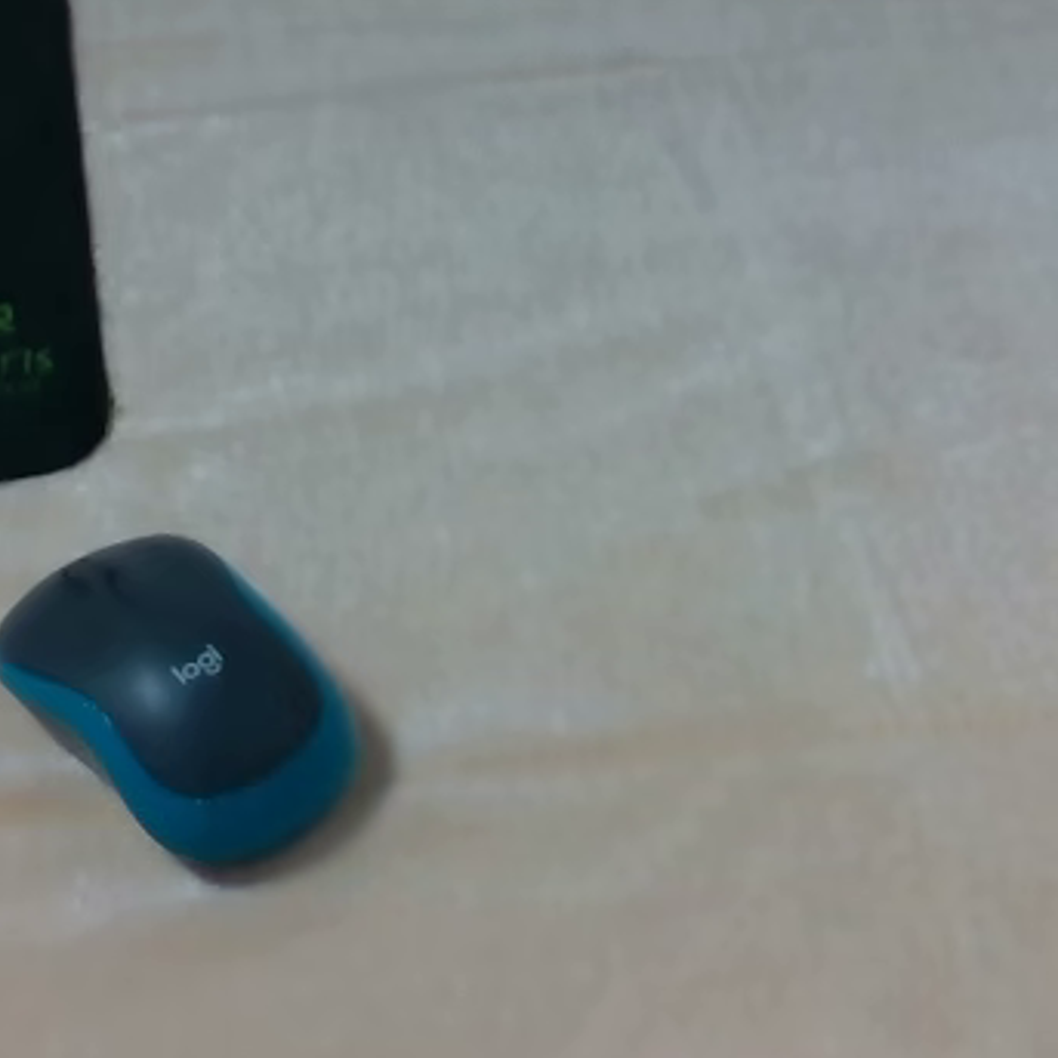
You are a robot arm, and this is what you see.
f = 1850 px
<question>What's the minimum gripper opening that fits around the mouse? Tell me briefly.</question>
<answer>It's about 5.1 centimetres across.</answer>
